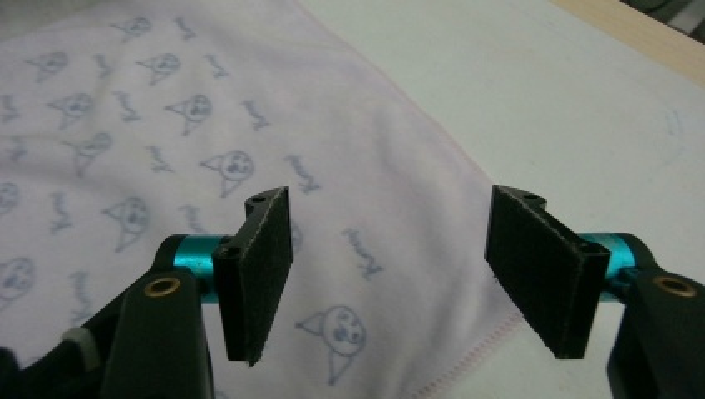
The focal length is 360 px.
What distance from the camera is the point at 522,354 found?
0.492 feet

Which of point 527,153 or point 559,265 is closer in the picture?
point 559,265

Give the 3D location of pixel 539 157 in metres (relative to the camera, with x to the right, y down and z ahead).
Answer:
(0.103, -0.023, 0.198)

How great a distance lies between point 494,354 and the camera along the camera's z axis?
150 millimetres

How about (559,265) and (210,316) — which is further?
(210,316)

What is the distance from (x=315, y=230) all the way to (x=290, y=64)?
122 millimetres

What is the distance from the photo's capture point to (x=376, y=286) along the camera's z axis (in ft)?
0.54

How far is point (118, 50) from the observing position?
0.828 ft

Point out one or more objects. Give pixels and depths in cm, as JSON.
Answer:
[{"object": "towel", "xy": [125, 108], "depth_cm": 22.4}]

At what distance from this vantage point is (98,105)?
22.6 centimetres

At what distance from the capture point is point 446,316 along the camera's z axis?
15.8 centimetres

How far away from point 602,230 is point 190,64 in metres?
0.26

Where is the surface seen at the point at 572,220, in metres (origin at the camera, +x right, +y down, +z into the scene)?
(0.110, 0.011, 0.179)

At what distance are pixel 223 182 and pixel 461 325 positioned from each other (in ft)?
0.45

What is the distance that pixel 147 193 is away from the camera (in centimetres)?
19.2

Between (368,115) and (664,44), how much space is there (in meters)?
0.21

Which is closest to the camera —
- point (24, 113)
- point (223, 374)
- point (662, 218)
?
point (223, 374)

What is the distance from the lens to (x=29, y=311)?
16.3cm
